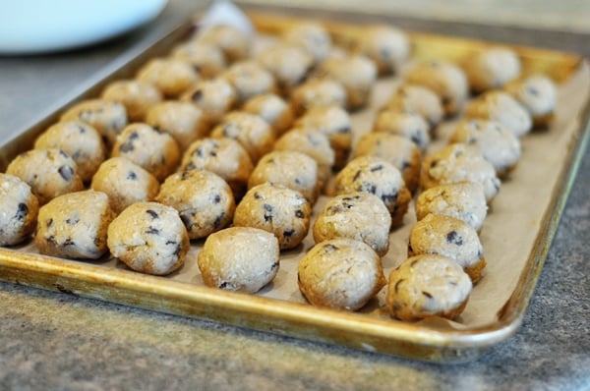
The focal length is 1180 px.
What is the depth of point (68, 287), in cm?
51.5
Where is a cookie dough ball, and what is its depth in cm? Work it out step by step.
Position in the image: (340, 274)
Edge pixels: (297, 275), (383, 272)
Apparent size = √((383 − 297)² + (275 − 272)²) = 86 px
Actual size ≈ 3.7 cm
Depth = focal length × actual size ÷ apparent size = 1180 × 3.7 ÷ 86 = 50.8 cm
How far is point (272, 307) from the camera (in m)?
0.48
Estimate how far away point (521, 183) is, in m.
0.63
